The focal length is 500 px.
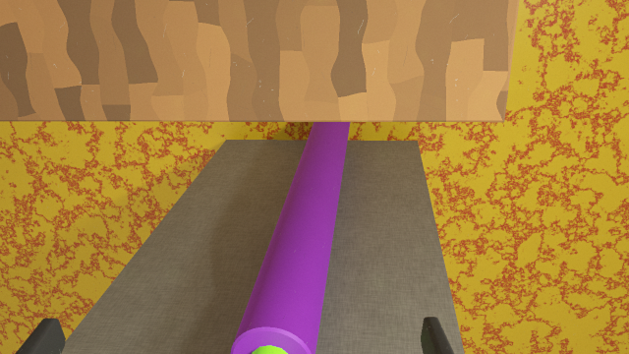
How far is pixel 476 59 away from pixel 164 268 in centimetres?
63.3

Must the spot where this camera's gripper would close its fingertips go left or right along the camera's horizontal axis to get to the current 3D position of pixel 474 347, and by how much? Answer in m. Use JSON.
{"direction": "right", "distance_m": 0.536}

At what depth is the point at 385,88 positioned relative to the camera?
0.42 meters

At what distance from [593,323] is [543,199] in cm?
46.7

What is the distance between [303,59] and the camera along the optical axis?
422 mm

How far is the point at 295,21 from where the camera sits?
1.347 feet

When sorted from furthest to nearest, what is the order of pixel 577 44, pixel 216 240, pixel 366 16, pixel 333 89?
pixel 577 44
pixel 216 240
pixel 333 89
pixel 366 16

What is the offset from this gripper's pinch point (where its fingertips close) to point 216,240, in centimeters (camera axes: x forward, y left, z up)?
(80.2, 16.2, -7.9)

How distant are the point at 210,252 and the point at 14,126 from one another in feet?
3.19

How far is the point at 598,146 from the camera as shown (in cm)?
132.6

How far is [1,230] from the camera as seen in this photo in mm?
1657

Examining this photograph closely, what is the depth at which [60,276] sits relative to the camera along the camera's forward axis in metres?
1.71

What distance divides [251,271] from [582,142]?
3.218 ft

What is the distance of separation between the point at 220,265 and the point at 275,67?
0.50 meters

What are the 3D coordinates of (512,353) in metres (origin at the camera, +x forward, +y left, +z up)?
(1.629, -0.640, -0.570)

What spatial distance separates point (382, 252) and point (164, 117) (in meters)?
0.52

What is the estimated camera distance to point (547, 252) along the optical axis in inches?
57.80

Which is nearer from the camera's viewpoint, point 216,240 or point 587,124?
point 216,240

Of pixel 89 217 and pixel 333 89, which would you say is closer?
pixel 333 89

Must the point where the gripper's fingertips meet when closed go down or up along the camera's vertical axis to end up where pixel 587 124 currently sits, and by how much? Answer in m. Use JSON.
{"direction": "up", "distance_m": 0.173}

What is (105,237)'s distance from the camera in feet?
5.32

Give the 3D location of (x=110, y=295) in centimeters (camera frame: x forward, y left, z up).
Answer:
(78.4, 31.7, -18.4)

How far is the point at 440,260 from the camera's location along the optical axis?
842 millimetres

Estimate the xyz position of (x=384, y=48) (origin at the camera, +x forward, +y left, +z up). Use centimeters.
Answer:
(41.1, -5.7, 10.5)

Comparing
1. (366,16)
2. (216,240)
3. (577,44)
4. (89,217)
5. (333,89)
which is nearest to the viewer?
(366,16)

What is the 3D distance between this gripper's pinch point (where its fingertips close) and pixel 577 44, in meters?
1.34
